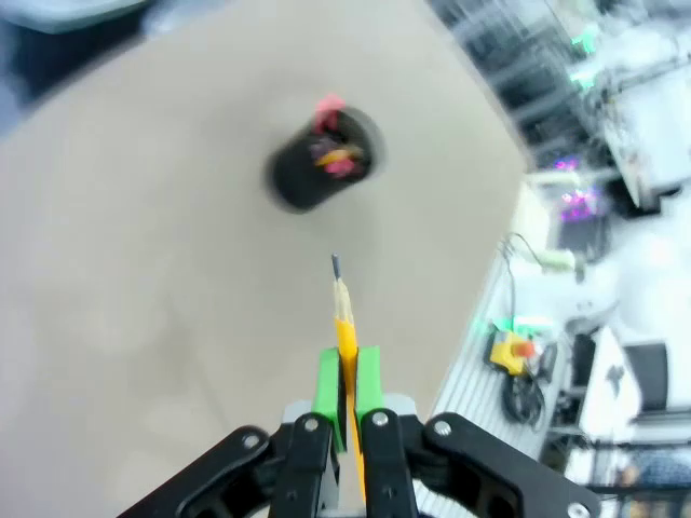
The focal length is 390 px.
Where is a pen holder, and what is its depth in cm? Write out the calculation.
Location: (303, 182)
Opposite edges: (306, 127), (341, 189)
Apparent size = √((341 - 306)² + (189 - 127)²) = 71 px
True size ≈ 7.0 cm
Distance from the camera = focal length · true size / apparent size = 390 · 7.0 / 71 = 38.5 cm
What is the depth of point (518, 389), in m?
0.858
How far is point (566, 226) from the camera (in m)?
3.101
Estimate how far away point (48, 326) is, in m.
0.273
